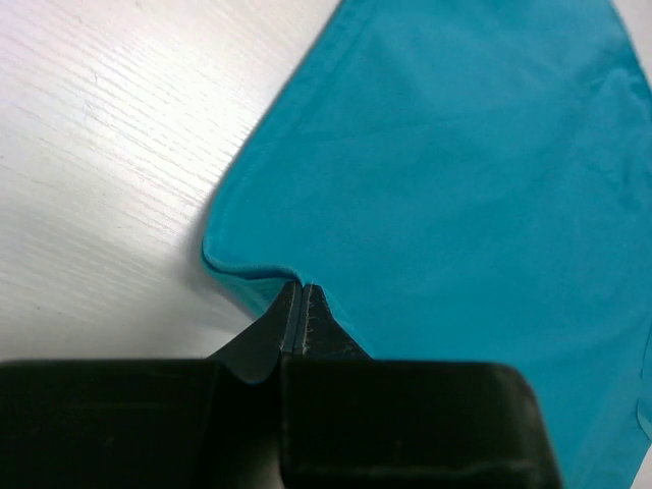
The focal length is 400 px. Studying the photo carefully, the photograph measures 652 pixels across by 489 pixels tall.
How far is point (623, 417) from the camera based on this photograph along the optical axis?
1.445ft

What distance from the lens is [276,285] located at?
193mm

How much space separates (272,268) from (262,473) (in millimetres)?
128

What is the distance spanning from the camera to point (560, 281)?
1.165 ft

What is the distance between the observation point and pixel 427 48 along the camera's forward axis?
25.2 centimetres

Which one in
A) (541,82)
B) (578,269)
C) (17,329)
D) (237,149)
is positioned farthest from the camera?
(578,269)

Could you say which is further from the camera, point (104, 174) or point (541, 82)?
point (541, 82)

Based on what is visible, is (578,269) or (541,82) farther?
(578,269)

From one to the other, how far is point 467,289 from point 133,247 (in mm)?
225

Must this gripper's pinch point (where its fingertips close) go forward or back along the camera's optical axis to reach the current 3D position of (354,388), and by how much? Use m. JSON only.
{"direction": "back", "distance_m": 0.117}

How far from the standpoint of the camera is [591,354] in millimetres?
391

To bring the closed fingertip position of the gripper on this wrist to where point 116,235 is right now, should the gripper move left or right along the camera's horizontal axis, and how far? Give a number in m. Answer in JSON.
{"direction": "left", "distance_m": 0.082}

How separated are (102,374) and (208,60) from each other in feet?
0.604

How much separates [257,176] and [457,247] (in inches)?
6.15

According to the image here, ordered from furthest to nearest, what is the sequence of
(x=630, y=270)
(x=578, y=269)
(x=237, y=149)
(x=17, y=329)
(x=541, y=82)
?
(x=630, y=270), (x=578, y=269), (x=541, y=82), (x=237, y=149), (x=17, y=329)

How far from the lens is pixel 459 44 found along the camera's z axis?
0.874ft

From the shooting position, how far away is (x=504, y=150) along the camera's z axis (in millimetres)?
297

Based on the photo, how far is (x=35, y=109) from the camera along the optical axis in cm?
15.5

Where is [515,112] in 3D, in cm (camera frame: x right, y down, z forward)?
(15.0, -10.3, 30.1)

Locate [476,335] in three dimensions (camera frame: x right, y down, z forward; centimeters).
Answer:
(12.0, 6.6, 30.3)

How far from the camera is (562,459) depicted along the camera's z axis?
0.381 metres

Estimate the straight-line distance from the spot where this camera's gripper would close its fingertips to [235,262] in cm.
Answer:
6.2

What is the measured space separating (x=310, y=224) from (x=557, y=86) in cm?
25.7

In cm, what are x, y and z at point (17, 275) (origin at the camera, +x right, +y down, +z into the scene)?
(-11.9, 1.1, 15.6)

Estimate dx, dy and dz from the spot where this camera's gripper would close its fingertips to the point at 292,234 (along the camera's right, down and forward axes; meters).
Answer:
(-0.008, -0.024, 0.067)

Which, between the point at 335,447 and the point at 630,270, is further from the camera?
the point at 630,270

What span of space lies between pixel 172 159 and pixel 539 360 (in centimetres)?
33.9
